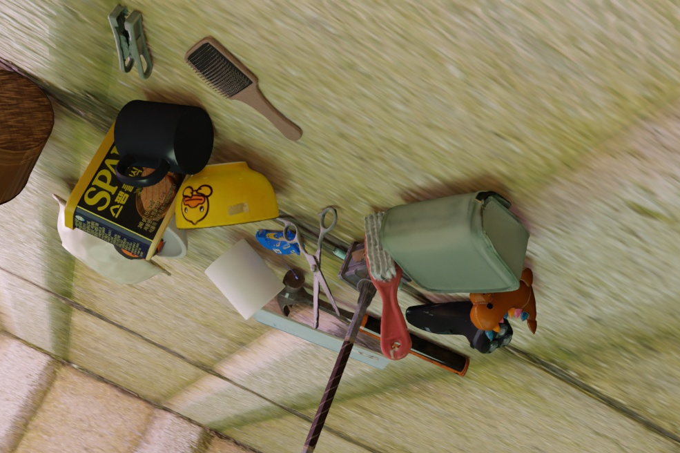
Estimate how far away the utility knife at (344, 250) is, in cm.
82.3
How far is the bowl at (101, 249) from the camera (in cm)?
99.3
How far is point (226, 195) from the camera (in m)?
0.684
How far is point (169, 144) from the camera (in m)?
0.631
